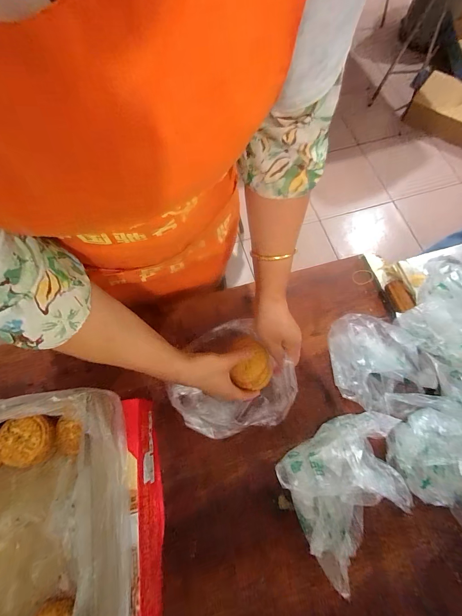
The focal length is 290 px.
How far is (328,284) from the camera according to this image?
61.2cm

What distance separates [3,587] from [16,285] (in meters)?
0.395

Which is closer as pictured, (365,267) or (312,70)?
(312,70)

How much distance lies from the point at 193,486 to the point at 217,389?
0.572ft

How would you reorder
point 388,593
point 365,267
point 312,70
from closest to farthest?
1. point 312,70
2. point 388,593
3. point 365,267

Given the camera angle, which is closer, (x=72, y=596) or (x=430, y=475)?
(x=72, y=596)

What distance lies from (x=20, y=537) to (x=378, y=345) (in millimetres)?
595

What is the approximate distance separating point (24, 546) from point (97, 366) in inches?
9.81

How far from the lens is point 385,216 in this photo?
145.9cm

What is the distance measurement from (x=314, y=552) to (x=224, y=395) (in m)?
0.252

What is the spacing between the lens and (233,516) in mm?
463

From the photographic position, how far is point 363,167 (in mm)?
1590

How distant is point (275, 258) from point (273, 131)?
0.154 metres

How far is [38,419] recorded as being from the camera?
15.48 inches

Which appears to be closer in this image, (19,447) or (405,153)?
(19,447)

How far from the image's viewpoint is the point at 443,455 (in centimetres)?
44.9

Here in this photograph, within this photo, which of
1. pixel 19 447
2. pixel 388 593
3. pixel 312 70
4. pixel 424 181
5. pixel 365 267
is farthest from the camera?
pixel 424 181

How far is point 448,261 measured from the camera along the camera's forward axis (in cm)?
54.7

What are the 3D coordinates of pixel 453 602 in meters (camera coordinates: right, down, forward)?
(0.325, 0.429, 0.426)

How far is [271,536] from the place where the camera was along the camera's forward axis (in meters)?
0.454

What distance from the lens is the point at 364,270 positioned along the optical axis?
2.021 ft

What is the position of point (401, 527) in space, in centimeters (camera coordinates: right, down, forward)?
(26.2, 33.8, 44.8)

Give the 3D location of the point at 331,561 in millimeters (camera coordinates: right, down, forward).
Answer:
(143, 360, 413)
